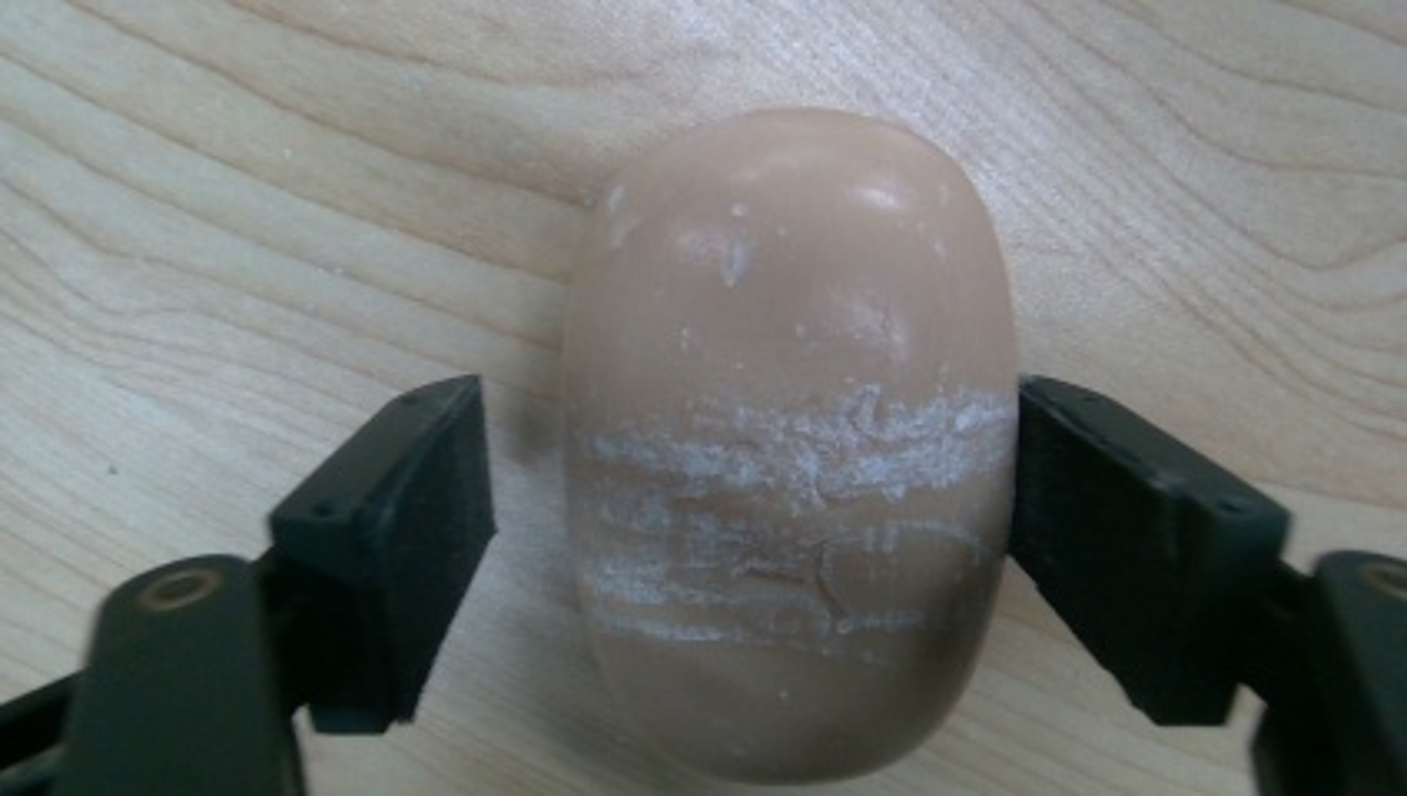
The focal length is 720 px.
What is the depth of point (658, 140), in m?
0.10
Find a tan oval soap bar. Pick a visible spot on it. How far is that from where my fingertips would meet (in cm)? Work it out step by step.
Where the fingertips would meet: at (759, 439), depth ≈ 11.2 cm
Tan oval soap bar: at (788, 396), depth ≈ 7.0 cm
Ahead = object depth - fingertip depth = 7.0 - 11.2 = -4.2 cm
Right of the fingertips ≈ -0.1 cm
Down from the fingertips ≈ -0.7 cm
Distance = √(ahead² + right² + down²) = √((-4.2)² + (-0.1)² + (-0.7)²) = 4.3 cm
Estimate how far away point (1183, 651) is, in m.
0.07
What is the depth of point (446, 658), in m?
0.12
